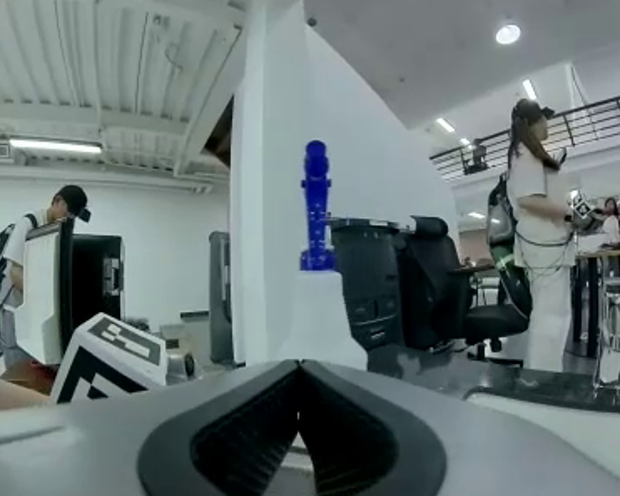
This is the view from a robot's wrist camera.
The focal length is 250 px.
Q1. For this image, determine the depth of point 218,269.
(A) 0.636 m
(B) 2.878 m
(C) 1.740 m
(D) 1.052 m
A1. C

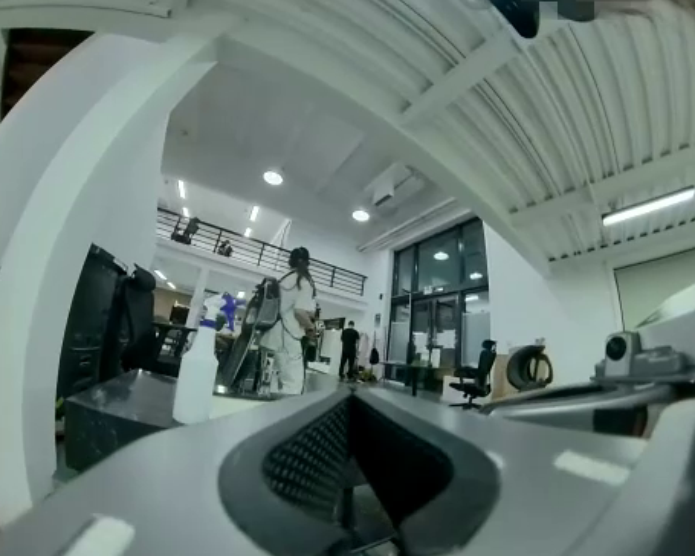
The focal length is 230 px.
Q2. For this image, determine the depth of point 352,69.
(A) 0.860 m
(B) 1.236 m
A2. B

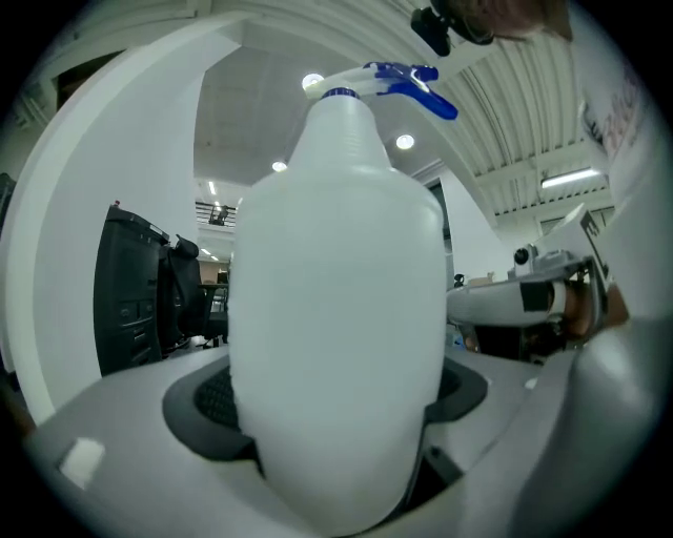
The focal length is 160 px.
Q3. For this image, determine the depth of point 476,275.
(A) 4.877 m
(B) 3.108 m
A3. B

